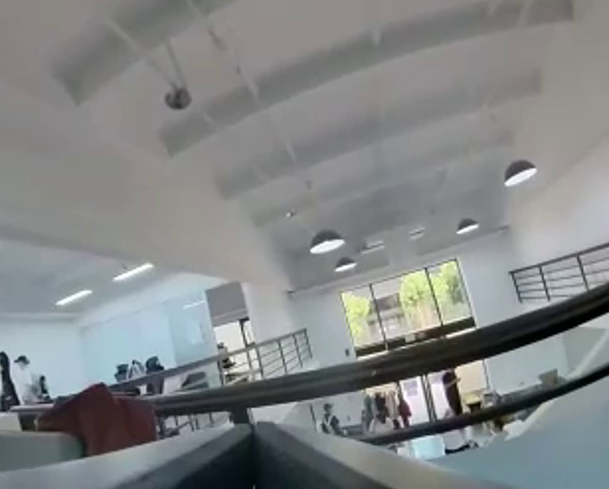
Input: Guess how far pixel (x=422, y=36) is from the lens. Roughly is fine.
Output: 3.2 m
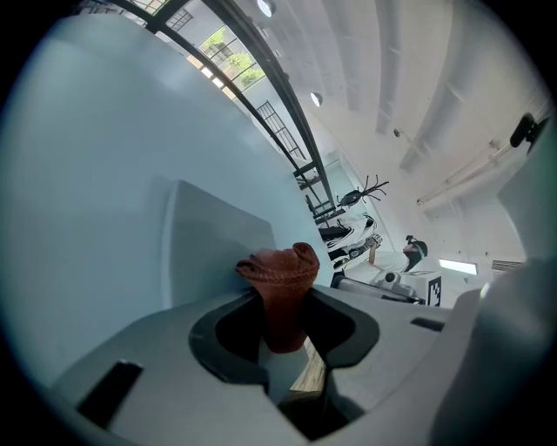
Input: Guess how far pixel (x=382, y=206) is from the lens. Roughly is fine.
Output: 3.5 m
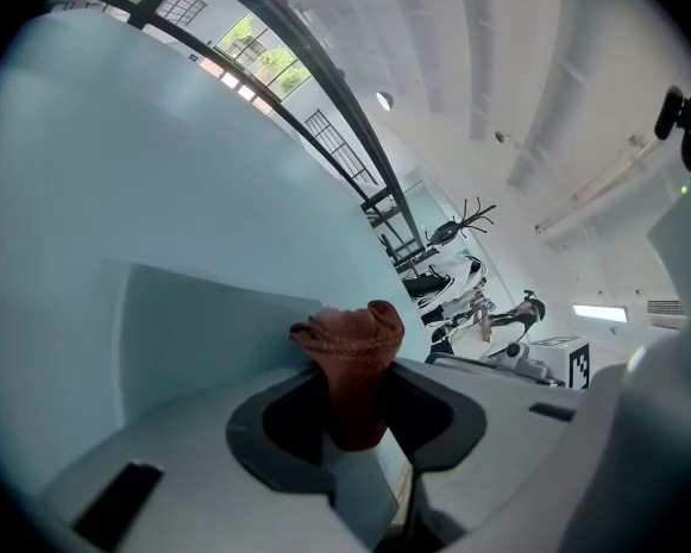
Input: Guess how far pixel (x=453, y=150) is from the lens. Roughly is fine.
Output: 3.5 m
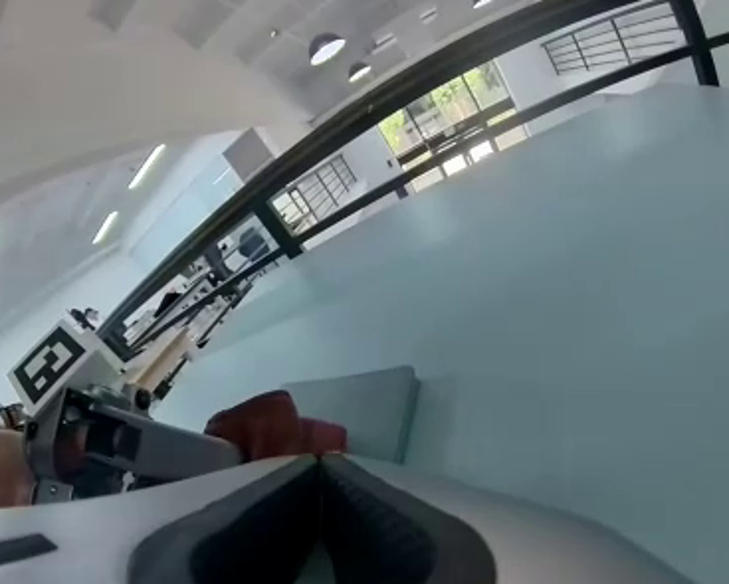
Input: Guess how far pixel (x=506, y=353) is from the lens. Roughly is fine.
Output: 0.2 m
